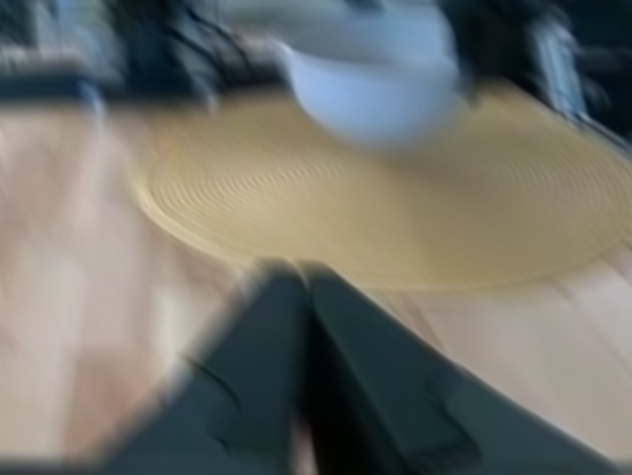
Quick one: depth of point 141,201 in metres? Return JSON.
{"answer_m": 0.539}

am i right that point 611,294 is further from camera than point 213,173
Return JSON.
{"answer": false}

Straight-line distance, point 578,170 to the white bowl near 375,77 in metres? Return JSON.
{"answer_m": 0.197}

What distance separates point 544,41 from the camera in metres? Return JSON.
{"answer_m": 0.736}

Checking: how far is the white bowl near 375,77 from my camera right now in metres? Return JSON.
{"answer_m": 0.506}

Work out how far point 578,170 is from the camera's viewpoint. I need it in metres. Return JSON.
{"answer_m": 0.607}

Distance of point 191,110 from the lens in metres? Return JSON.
{"answer_m": 0.716}

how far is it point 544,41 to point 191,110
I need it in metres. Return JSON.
{"answer_m": 0.338}

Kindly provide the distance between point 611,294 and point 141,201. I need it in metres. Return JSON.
{"answer_m": 0.306}

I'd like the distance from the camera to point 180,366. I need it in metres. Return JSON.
{"answer_m": 0.385}

